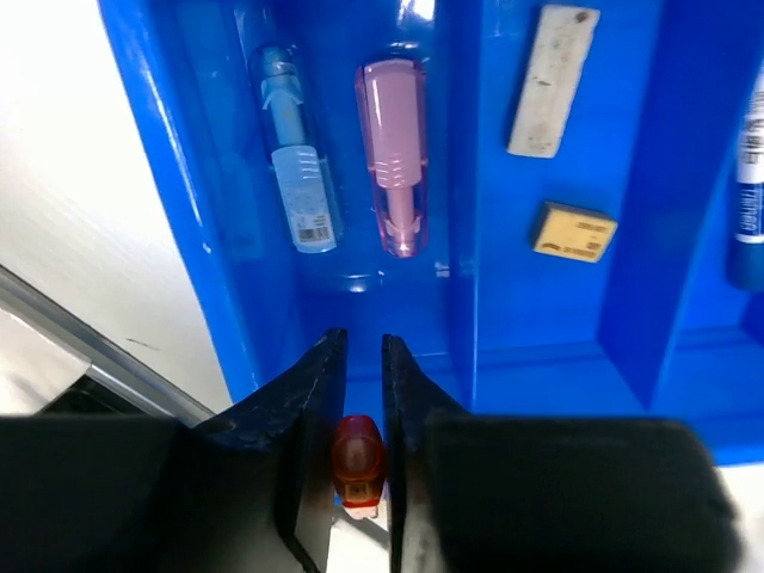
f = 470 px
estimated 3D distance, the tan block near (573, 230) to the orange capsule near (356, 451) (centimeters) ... 15.4
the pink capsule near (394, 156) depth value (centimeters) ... 18.6
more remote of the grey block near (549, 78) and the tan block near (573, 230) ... tan block
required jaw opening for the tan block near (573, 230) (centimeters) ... 2.3
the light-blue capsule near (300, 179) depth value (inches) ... 7.5
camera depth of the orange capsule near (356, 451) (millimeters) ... 106
